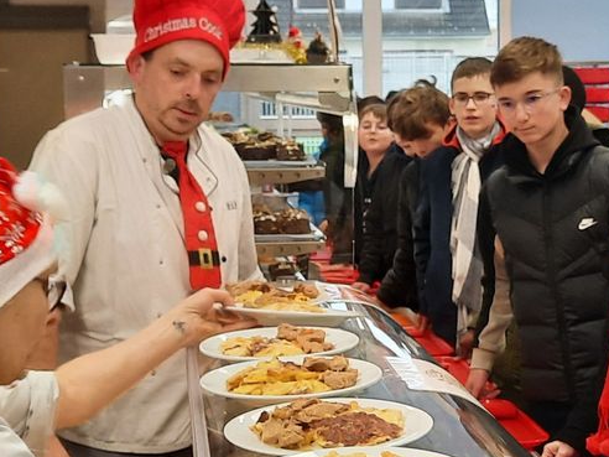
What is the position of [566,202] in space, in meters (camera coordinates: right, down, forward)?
(0.79, -0.08, 3.17)

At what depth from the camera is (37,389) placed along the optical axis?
191 cm

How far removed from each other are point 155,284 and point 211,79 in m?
0.53

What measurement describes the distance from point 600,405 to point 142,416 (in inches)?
46.8

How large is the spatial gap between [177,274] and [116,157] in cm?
32

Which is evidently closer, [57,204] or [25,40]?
[57,204]

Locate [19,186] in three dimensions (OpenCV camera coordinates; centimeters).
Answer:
(-38, -6, 143)

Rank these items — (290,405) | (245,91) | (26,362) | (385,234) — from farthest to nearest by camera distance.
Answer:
(385,234) > (245,91) > (290,405) > (26,362)

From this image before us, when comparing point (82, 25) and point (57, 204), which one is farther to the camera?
point (82, 25)

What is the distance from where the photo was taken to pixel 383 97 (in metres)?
10.3

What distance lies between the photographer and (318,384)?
2077 mm

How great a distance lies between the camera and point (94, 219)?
2.58 m

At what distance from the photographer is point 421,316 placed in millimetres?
5171

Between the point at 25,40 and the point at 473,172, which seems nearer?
the point at 473,172

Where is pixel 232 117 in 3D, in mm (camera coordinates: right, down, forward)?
(-363, -561, 5414)

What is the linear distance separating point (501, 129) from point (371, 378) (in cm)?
199

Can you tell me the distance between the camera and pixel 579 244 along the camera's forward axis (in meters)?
3.12

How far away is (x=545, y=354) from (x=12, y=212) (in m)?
2.16

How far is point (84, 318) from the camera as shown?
8.49ft

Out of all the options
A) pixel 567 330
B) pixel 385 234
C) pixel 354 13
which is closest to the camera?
pixel 567 330

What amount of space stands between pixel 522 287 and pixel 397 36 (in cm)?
733

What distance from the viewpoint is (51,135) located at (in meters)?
2.62

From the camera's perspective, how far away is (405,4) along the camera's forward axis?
402 inches
